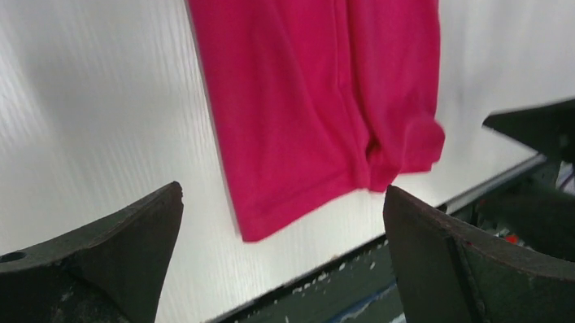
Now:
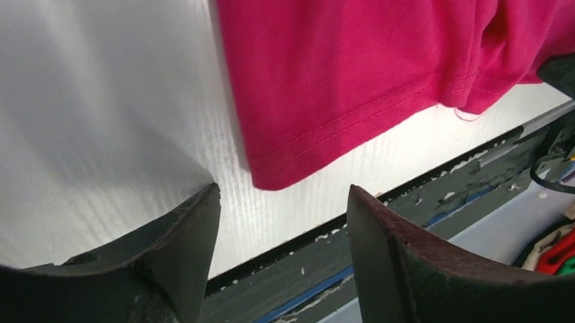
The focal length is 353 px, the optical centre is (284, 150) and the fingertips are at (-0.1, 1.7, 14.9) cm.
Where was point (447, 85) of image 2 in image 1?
[355, 176]
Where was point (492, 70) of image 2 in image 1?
[382, 166]
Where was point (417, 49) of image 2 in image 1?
[329, 158]
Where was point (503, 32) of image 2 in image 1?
[379, 147]
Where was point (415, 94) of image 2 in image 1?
[337, 182]
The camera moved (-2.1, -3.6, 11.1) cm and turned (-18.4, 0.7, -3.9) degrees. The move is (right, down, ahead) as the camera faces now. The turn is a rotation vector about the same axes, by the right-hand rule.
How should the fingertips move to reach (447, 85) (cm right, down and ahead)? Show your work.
Same point in image 1: (355, 176)
Lens distortion: small
Corrected for the turn = (355, 176) rotated by (18.4, -0.7, 3.9) degrees = (354, 66)
Disparity in x = 354 − 447 = -93 px
Pixels from centre = 354 − 284 = 70 px
Depth = (focal length × move right − pixels from centre × move ahead) / disparity = (353 × (-2.1) − 70 × 11.1) / (-93) = (-741.3 − 777) / (-93) = -1518.3 / (-93) = 16.3 cm
Right of the camera = (x − centre x) × depth / focal length = (447 − 284) × 16.3 / 353 = 7.5 cm
Down from the camera = (y − centre y) × depth / focal length = (85 − 150) × 16.3 / 353 = -3.0 cm
Offset = (right, down, depth) − fingertips = (7.5, -3.0, 16.3) − (-0.1, 1.7, 14.9) = (7.6, -4.7, 1.4) cm
Between the fingers? no
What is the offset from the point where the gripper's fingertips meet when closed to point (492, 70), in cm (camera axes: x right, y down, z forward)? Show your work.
Same point in image 1: (382, 166)
Lens distortion: small
Corrected for the turn = (382, 166) rotated by (18.4, -0.7, 3.9) degrees = (383, 57)
Disparity in x = 383 − 492 = -109 px
Pixels from centre = 383 − 284 = 99 px
Depth = (focal length × move right − pixels from centre × move ahead) / disparity = (353 × (-2.1) − 99 × 11.1) / (-109) = (-741.3 − 1098.9) / (-109) = -1840.2 / (-109) = 16.9 cm
Right of the camera ≈ 10.1 cm
Down from the camera ≈ -3.9 cm
Offset = (right, down, depth) − fingertips = (10.1, -3.9, 16.9) − (-0.1, 1.7, 14.9) = (10.2, -5.6, 2.0) cm
Between the fingers? no
